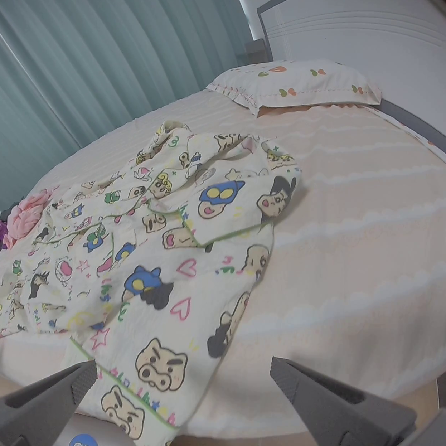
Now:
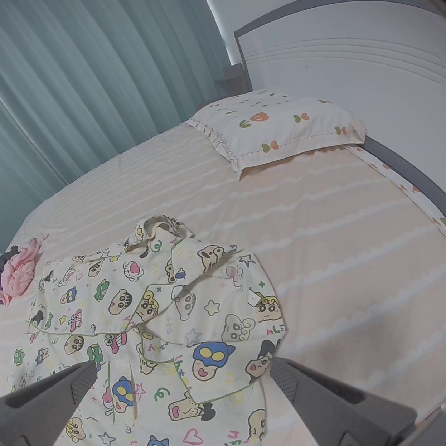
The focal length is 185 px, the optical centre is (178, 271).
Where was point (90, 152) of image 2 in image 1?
[107, 120]
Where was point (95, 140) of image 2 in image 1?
[112, 106]
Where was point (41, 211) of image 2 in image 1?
[54, 172]
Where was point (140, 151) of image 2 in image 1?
[158, 113]
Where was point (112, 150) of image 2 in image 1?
[129, 118]
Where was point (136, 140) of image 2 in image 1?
[154, 107]
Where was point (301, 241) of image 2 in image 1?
[320, 155]
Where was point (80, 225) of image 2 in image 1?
[93, 169]
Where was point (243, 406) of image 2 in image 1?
[269, 289]
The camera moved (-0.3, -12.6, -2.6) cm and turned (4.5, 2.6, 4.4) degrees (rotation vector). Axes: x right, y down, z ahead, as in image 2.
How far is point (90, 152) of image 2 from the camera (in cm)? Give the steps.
Match in image 1: (107, 120)
Lens distortion: too large to triangulate
Depth ≈ 129.1 cm
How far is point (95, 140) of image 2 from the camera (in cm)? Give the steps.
Match in image 1: (112, 106)
Lens distortion: too large to triangulate
Depth ≈ 121.6 cm
